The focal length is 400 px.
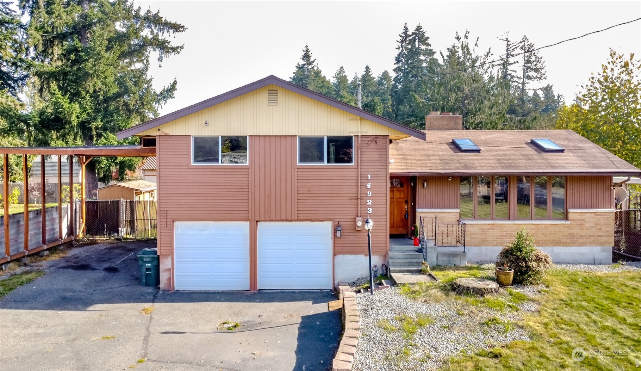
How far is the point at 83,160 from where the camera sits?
52.2 feet

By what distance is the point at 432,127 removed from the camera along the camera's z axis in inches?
649

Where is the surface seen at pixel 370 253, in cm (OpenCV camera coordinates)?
(125, 171, 996)

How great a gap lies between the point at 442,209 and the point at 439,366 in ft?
23.9

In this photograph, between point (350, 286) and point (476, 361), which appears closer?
point (476, 361)

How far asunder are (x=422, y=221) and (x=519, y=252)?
3.51m

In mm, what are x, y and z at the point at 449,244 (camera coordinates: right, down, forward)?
(4128, 1881, 12656)

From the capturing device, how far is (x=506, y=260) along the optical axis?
946 cm

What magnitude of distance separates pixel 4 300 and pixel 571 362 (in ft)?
38.7

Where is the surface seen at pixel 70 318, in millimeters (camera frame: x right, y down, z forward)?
(-5374, 2859, 8500)

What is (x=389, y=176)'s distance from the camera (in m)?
11.6

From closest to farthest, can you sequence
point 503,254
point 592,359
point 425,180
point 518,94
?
point 592,359, point 503,254, point 425,180, point 518,94

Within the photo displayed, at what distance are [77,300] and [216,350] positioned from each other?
479 centimetres

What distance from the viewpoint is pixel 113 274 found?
11773mm

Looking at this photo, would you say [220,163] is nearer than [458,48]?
Yes

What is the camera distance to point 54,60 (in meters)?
20.4

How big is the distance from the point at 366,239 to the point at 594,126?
1583 cm

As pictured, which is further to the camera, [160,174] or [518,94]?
[518,94]

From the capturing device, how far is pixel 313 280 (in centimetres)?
1098

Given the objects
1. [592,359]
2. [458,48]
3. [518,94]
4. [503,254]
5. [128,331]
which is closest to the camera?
[592,359]

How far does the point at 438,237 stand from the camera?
12641mm

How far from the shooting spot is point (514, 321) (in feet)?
23.7

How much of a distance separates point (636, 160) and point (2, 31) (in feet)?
97.7
